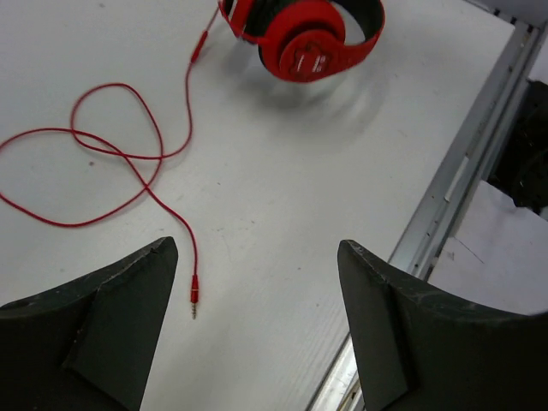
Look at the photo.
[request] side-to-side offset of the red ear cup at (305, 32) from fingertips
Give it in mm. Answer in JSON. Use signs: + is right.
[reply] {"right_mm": 38}
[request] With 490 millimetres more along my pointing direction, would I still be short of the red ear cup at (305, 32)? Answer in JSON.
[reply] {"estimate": false}
